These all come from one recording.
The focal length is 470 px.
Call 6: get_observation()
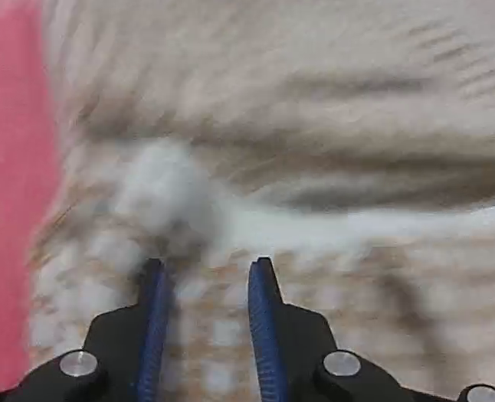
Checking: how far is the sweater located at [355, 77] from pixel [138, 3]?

approximately 97 mm

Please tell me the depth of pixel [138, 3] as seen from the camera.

approximately 184 mm

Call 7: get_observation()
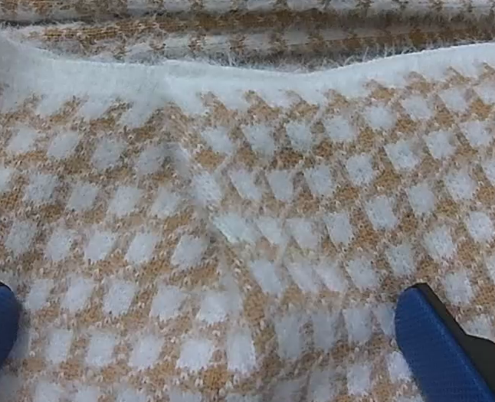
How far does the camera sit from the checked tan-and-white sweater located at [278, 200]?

approximately 114 mm

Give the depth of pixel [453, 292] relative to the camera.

approximately 100 mm

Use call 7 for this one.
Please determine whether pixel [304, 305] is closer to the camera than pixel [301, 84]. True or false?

true

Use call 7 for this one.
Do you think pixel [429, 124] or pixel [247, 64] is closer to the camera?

pixel [429, 124]

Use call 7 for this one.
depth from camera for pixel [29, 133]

approximately 111 mm

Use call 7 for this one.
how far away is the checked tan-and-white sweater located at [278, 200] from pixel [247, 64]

approximately 55 mm

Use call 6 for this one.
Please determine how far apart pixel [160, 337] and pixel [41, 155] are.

approximately 103 mm

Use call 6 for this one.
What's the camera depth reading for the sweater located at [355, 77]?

approximately 187 mm

